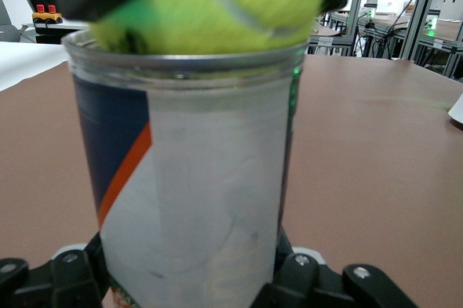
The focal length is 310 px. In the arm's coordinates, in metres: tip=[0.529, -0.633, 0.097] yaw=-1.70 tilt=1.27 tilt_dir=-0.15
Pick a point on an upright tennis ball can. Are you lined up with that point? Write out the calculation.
Upright tennis ball can: pixel (196, 190)
Where the gripper would land if lowered straight down: below the image
Gap right in the image ≈ 0.003 m
Gap up in the image ≈ -0.058 m, ignoring height (the point only appears above the landing spot because of the viewpoint)
Image right, in the arm's axes = (cos(yaw), sin(yaw)) = (cos(-1.70), sin(-1.70)) = (-0.129, -0.992)
Image up, in the arm's axes = (-sin(yaw), cos(yaw)) = (0.992, -0.129)
Move = gap right × image right + gap up × image up = 0.003 × (-0.129, -0.992) + (-0.058) × (0.992, -0.129) = (-0.058, 0.005) m
Target = tip + move = (0.529, -0.633) + (-0.058, 0.005) = (0.471, -0.628) m
Length of the move = √((-0.058)² + 0.005²) = 0.058 m
Lined up (within 0.02 m)? 0.058 ≥ 0.02, so no
